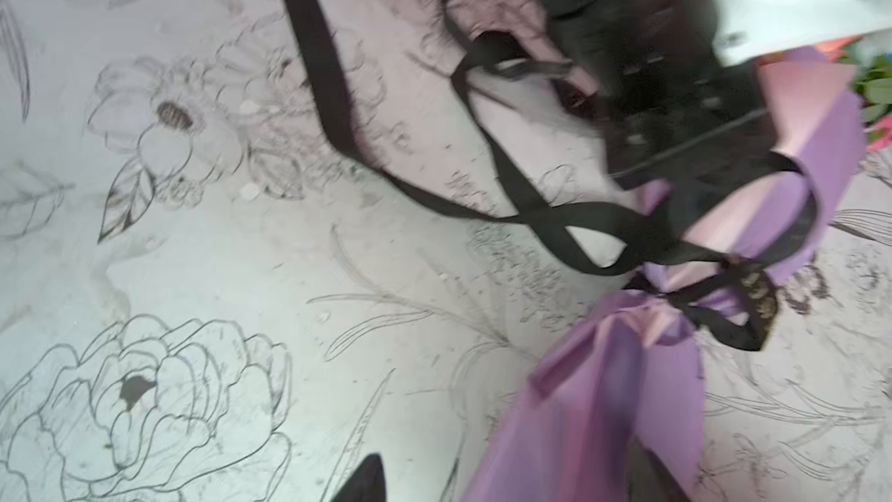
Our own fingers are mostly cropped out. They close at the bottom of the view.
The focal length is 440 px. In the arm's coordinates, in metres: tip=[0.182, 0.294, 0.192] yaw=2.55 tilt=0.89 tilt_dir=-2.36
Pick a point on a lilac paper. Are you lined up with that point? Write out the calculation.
Lilac paper: pixel (587, 402)
Going straight down, the gripper lands at: (430, 447)
Offset right in the picture ~ 0.067 m
Offset up in the picture ~ 0.020 m
Picture right, in the arm's axes = (cos(yaw), sin(yaw)) = (cos(2.55), sin(2.55)) = (-0.830, 0.558)
Picture up, in the arm's axes = (-sin(yaw), cos(yaw)) = (-0.558, -0.830)
Move = offset right * picture right + offset up * picture up = 0.067 * (-0.830, 0.558) + 0.020 * (-0.558, -0.830) = (-0.067, 0.021) m
Goal = tip + move = (0.182, 0.294) + (-0.067, 0.021) = (0.115, 0.315) m
Distance to move = sqrt((-0.067)**2 + 0.021**2) = 0.070 m
Lined up (within 0.02 m)? 0.070 >= 0.02, so no
